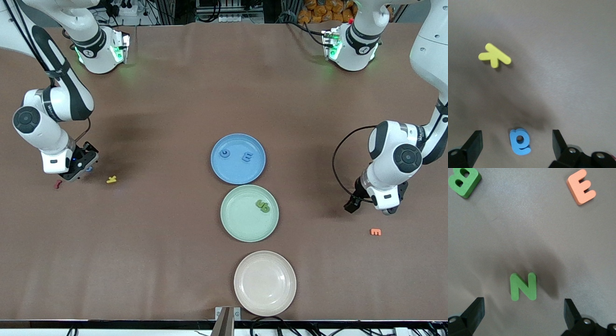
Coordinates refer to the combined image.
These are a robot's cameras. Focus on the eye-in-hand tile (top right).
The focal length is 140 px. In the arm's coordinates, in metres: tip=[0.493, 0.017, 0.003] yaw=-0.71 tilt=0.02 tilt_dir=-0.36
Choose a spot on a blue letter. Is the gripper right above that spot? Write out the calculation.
Blue letter: at (519, 141)
Going straight down, the gripper lands at: (517, 132)
Error right in the picture ≈ 0.003 m
Error up in the picture ≈ -0.014 m
Picture right, in the arm's axes = (cos(yaw), sin(yaw)) = (cos(-0.71), sin(-0.71)) = (0.758, -0.652)
Picture up, in the arm's axes = (-sin(yaw), cos(yaw)) = (0.652, 0.758)
Move = error right · picture right + error up · picture up = 0.003 · (0.758, -0.652) + (-0.014) · (0.652, 0.758) = (-0.007, -0.013) m
Target = tip + move = (0.493, 0.017) + (-0.007, -0.013) = (0.486, 0.004) m
Distance to move = √((-0.007)² + (-0.013)²) = 0.015 m
Lined up (within 0.02 m)? 0.015 < 0.02, so yes
